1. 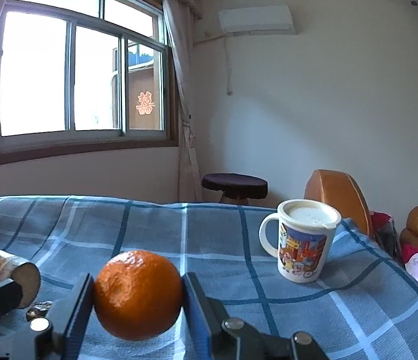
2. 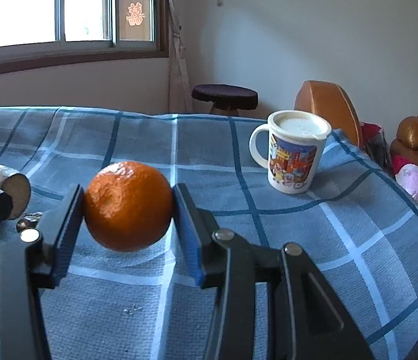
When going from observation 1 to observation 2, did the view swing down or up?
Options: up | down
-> down
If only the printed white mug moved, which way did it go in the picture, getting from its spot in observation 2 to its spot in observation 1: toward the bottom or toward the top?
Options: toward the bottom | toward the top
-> toward the bottom
